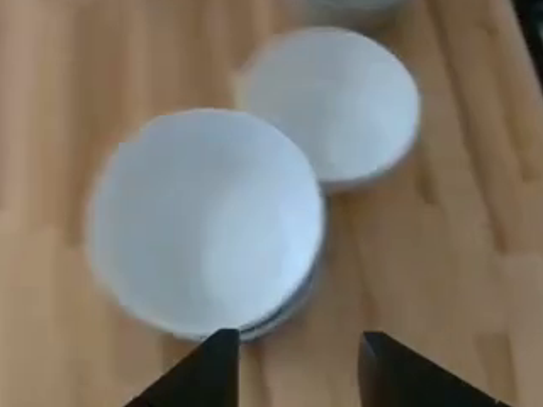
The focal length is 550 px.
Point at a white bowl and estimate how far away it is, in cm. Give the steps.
Pixel: (328, 87)
Edge pixels: (275, 40), (399, 160)
Span in the image = √((399 − 275)² + (160 − 40)²) = 173 px
Physical span ≈ 15.8 cm
Depth = focal length × physical span / span in the image = 550 × 15.8 / 173 = 50.2 cm
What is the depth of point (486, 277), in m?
0.496
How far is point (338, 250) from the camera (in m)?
0.498
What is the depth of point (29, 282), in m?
0.476
